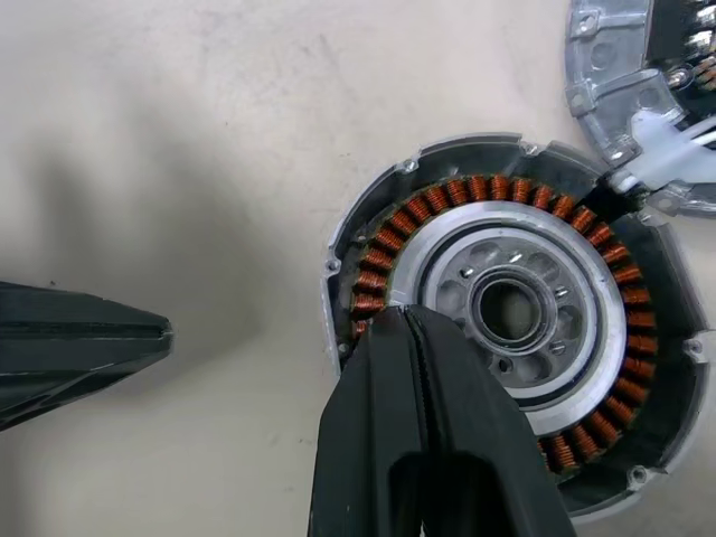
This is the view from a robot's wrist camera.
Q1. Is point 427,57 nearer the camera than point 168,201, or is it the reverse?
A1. point 168,201

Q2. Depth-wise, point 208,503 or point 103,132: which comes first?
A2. point 208,503

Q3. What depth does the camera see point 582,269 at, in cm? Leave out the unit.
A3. 11.5

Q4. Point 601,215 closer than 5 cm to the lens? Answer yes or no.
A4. no

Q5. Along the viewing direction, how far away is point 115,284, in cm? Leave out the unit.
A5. 12.9

